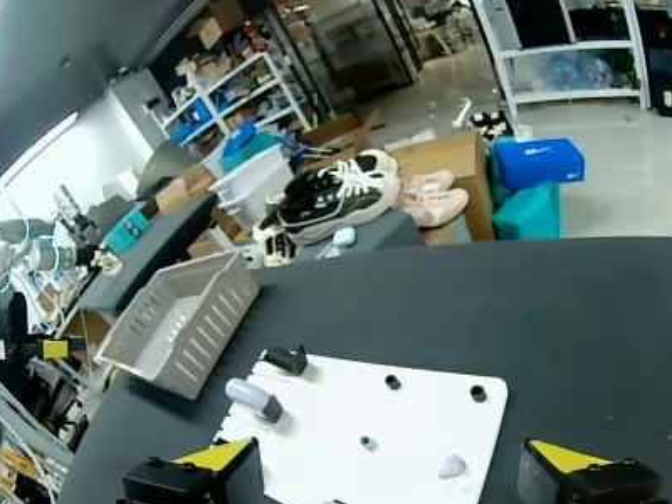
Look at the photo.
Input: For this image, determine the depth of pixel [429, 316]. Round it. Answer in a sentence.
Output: The estimated depth of pixel [429, 316] from the camera is 35 centimetres.
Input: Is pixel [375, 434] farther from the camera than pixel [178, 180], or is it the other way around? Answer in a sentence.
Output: Seen from the camera, of pixel [375, 434] and pixel [178, 180] the further one is pixel [178, 180].
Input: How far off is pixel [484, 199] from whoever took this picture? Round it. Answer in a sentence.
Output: The distance from the camera to pixel [484, 199] comes out to 111 centimetres.
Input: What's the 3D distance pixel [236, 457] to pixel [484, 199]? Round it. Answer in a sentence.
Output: Taking depth into account, pixel [236, 457] and pixel [484, 199] are 117 centimetres apart.
